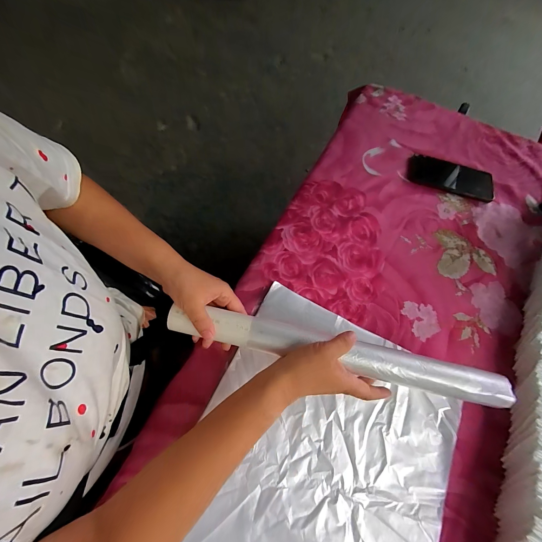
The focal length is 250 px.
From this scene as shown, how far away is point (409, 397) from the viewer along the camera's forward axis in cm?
34.2

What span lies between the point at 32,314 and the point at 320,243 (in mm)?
372

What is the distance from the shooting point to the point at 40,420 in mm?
171

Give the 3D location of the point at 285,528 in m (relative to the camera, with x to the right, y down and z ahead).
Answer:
(0.017, 0.292, 0.282)

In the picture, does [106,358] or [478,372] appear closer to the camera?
[106,358]

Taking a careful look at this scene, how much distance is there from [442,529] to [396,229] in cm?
41.4

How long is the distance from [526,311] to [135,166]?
144.8 cm

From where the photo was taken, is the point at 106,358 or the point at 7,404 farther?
the point at 106,358

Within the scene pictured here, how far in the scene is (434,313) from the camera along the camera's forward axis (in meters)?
0.396

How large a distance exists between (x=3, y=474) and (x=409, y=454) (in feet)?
1.301

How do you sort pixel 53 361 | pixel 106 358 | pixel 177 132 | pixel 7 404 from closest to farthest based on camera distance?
pixel 7 404 → pixel 53 361 → pixel 106 358 → pixel 177 132

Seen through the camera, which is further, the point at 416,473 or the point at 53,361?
the point at 416,473

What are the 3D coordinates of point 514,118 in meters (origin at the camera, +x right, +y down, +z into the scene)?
(1.569, -0.984, 1.595)

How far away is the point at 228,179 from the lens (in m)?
1.195

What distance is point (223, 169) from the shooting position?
1.198 metres

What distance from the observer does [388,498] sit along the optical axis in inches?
11.74

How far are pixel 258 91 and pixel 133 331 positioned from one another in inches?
58.12

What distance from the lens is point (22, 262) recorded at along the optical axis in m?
0.172

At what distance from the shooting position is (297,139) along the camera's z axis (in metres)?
1.457

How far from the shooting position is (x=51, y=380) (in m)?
0.192

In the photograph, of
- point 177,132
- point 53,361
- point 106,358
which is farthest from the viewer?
point 177,132

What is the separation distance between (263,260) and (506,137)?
2.012 ft

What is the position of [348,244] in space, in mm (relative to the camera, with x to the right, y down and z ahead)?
(135, -47, 434)
